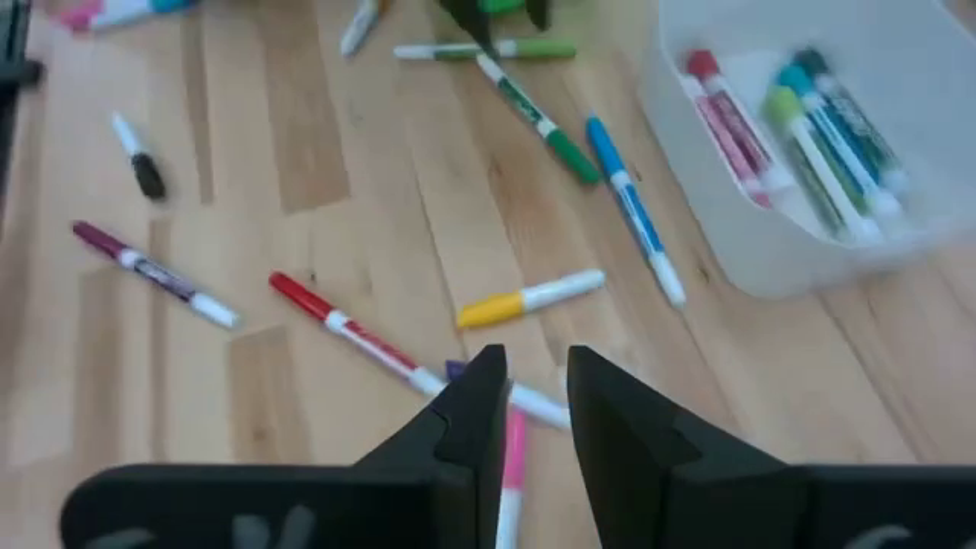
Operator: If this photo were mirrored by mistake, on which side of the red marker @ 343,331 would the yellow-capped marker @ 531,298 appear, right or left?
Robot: Left
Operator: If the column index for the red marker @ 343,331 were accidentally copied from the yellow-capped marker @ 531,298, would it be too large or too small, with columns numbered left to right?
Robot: Too large
